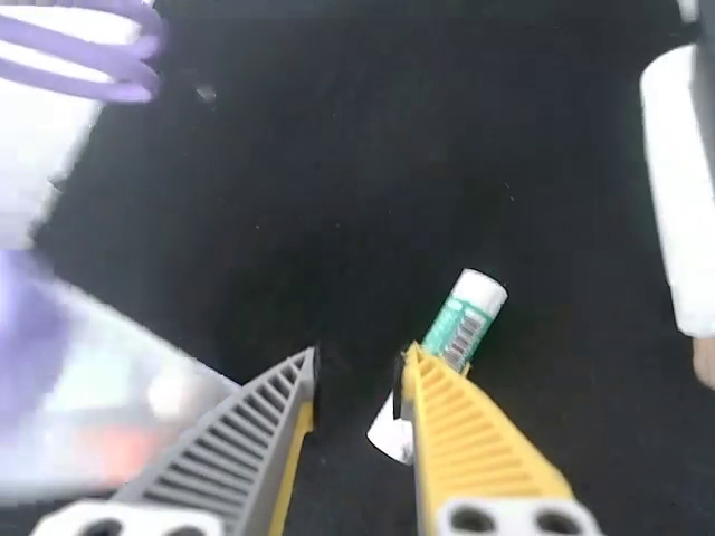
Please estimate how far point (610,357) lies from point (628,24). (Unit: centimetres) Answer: 17.1 centimetres
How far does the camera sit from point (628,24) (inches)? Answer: 10.0 inches
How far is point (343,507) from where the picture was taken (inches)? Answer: 9.0 inches
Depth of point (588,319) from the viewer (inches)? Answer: 8.2 inches
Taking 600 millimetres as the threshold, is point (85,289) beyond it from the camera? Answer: no
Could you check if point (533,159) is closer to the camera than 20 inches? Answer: yes
